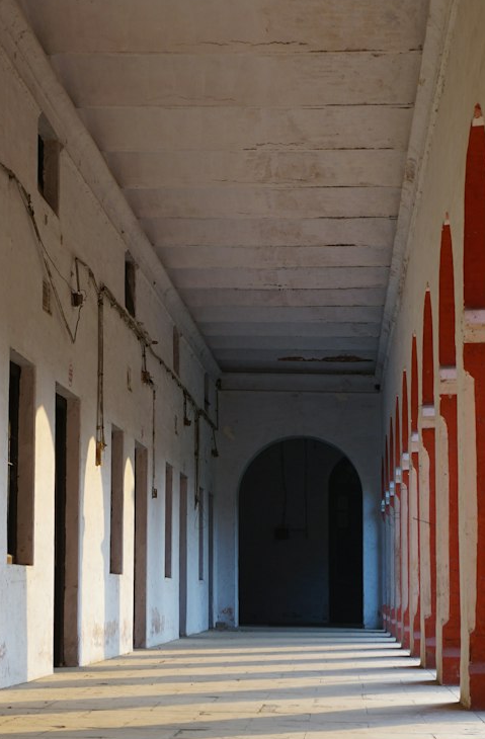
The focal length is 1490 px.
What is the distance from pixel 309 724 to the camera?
30.3ft

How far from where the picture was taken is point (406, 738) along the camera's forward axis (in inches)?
328

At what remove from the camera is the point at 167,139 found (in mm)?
15830

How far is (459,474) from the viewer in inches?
410

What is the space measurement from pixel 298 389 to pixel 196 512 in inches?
198

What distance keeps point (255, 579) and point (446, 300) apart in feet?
89.2

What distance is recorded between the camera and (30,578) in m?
12.9

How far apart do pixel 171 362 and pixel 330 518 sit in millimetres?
16014

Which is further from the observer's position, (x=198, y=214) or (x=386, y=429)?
(x=386, y=429)

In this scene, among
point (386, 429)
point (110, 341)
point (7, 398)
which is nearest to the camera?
point (7, 398)

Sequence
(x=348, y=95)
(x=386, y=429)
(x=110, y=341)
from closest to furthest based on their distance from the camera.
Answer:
(x=348, y=95) → (x=110, y=341) → (x=386, y=429)

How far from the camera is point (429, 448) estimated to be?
658 inches

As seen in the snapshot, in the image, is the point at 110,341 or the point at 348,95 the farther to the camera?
the point at 110,341

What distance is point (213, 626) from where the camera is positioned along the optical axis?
1236 inches

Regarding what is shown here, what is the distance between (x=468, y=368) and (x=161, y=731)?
3379mm

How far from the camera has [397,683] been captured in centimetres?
1321

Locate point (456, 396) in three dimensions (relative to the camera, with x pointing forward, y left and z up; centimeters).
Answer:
(1208, -172, -22)

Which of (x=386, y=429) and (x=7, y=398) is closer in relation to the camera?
(x=7, y=398)

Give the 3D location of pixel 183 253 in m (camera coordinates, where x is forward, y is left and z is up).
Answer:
(21.32, 0.84, 1.66)

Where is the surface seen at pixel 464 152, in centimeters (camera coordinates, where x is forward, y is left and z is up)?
(1039, -154, 151)

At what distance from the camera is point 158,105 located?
14.6m

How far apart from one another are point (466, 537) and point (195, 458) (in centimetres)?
1788

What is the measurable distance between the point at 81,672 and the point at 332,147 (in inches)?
242
